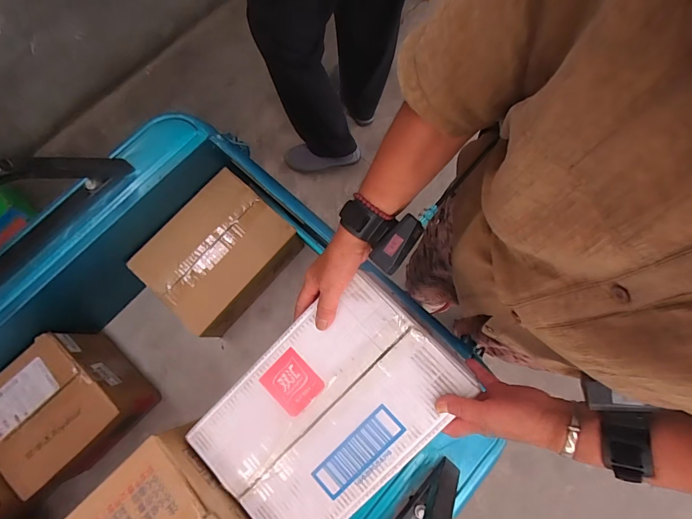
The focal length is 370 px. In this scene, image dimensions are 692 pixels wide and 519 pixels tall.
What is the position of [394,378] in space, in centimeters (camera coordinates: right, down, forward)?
(5.9, 14.4, 44.7)

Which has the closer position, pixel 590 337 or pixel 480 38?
pixel 480 38

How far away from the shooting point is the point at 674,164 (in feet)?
0.600

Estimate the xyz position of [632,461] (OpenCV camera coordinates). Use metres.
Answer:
(0.252, 0.178, 0.327)

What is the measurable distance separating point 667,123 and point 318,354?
39.2cm

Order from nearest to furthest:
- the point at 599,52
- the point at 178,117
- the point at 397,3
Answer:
the point at 599,52 < the point at 178,117 < the point at 397,3

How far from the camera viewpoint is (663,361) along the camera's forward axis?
0.241m

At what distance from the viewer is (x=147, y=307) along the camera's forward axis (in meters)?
0.846

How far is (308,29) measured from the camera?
34.74 inches

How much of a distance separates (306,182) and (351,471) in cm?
101.3

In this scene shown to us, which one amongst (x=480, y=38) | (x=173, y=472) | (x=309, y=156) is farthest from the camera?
(x=309, y=156)

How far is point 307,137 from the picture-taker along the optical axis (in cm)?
115.7

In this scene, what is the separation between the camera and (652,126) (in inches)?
7.19

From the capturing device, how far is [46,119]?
127.4 cm

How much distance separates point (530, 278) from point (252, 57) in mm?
1293

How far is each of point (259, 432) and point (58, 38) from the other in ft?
4.366

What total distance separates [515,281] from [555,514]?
1045 mm

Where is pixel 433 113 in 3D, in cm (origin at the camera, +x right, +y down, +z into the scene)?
(8.1, -13.4, 34.1)

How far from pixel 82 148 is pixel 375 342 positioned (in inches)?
55.70

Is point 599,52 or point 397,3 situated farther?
point 397,3

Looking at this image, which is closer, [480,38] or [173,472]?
[480,38]

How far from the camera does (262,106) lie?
132.2cm

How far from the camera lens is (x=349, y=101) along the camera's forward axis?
4.057ft
